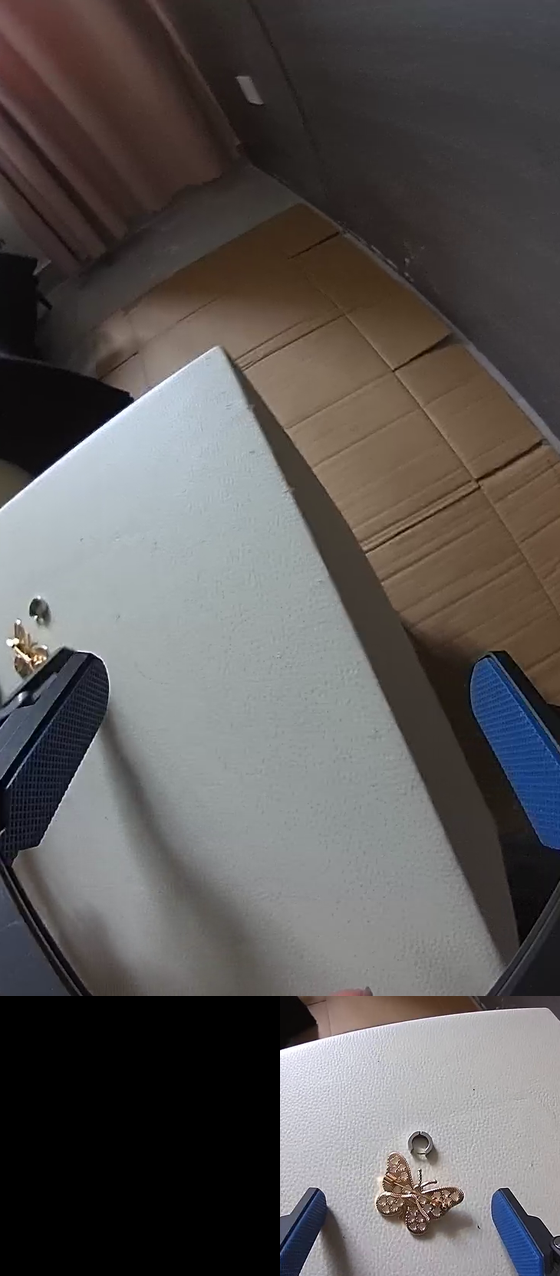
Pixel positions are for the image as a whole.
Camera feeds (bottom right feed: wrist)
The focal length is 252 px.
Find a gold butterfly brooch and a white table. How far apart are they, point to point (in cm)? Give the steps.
Gold butterfly brooch: pixel (418, 1198), depth ≈ 11.4 cm
White table: pixel (364, 1092), depth ≈ 14.4 cm
Gap in the image plane ≈ 6.1 cm
Depth gap = 14.4 - 11.4 = 3.0 cm
Straight-line distance = √(gap in the image plane² + depth gap²) = √(6.1² + 3.0²) = 6.8 cm
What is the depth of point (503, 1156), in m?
0.129
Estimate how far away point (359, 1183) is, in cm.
12.0
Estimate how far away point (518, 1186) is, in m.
0.121
